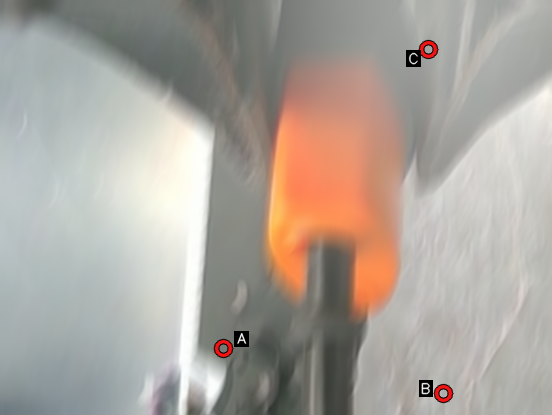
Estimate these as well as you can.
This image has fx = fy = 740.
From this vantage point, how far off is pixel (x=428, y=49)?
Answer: 4.1 in.
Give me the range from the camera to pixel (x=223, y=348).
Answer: 17.9 in.
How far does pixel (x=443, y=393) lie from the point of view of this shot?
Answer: 14.0 in.
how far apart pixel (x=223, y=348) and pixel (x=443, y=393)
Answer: 6.0 in.
